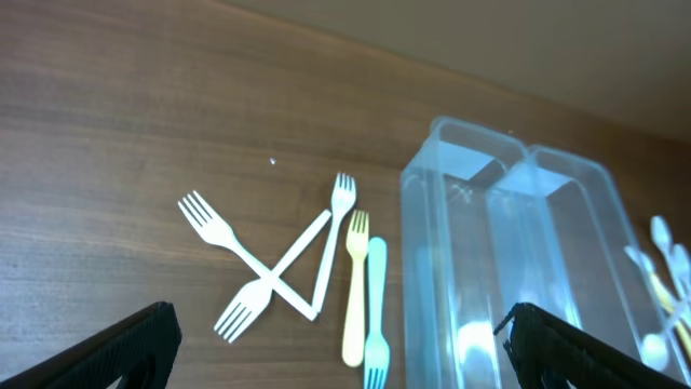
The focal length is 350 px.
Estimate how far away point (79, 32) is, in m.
0.40
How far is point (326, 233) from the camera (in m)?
0.39
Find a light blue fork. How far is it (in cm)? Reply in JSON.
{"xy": [377, 292], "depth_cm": 37.1}
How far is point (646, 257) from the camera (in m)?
0.56
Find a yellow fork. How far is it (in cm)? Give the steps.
Location: (355, 285)
Edge pixels: (352, 366), (358, 210)
Size in the image = sqrt((358 - 352)^2 + (366 - 210)^2) = 156 px
Real size: about 16.5 cm
Distance from the camera = focal length * real size / size in the image = 350 * 16.5 / 156 = 37.0 cm
